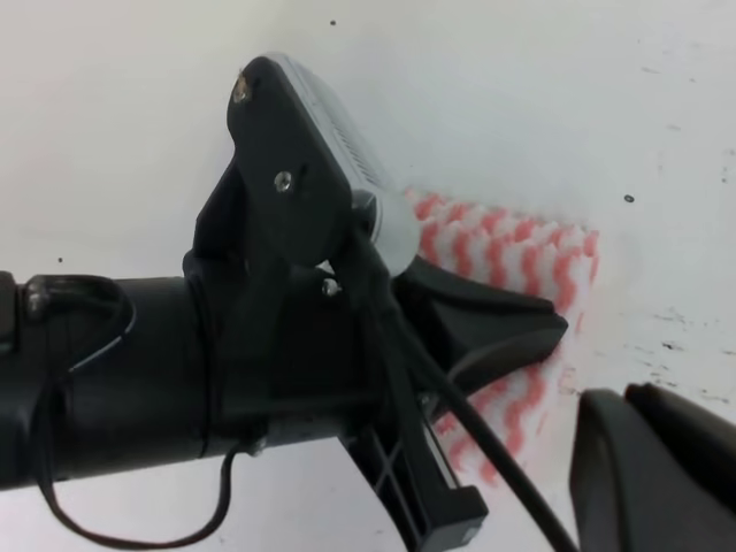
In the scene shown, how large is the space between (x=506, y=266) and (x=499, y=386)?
5.2cm

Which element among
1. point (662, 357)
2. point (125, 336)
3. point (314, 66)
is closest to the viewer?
point (125, 336)

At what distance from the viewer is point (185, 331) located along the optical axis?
17.8 centimetres

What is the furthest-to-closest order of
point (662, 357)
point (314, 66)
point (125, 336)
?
point (314, 66), point (662, 357), point (125, 336)

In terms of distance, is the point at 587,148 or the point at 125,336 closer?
the point at 125,336

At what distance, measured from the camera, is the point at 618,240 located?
0.290 m

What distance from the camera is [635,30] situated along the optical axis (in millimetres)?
311

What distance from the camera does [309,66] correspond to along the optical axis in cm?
35.7

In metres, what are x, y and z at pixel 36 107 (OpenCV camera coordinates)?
(-0.183, -0.108, 0.405)

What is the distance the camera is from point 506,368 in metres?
0.278

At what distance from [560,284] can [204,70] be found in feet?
0.719

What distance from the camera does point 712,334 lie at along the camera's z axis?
0.271 metres

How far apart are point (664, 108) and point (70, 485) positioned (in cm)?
31.9

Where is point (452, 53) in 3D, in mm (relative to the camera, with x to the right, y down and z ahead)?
(46, -116, 335)

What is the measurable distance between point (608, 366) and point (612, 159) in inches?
3.51

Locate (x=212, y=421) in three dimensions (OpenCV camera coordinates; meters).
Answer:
(-0.036, 0.032, 0.177)

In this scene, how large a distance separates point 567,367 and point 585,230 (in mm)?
59

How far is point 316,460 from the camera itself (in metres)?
0.304

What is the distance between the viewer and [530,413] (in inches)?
11.13

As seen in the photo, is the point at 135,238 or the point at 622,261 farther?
the point at 135,238

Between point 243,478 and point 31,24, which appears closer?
point 243,478

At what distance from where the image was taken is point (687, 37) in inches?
11.94

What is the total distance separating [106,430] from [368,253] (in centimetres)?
7.5
